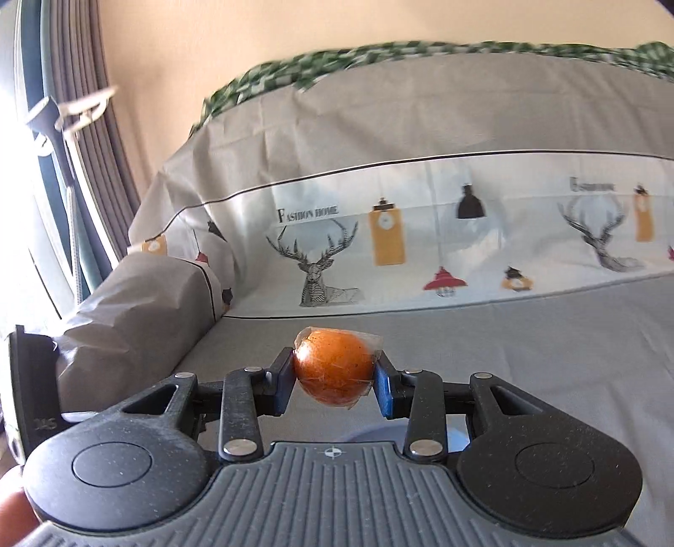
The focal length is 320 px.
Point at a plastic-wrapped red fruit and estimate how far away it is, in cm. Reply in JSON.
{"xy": [333, 361], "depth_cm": 12.2}
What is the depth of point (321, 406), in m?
0.390
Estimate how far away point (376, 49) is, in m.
0.569
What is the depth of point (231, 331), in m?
0.578
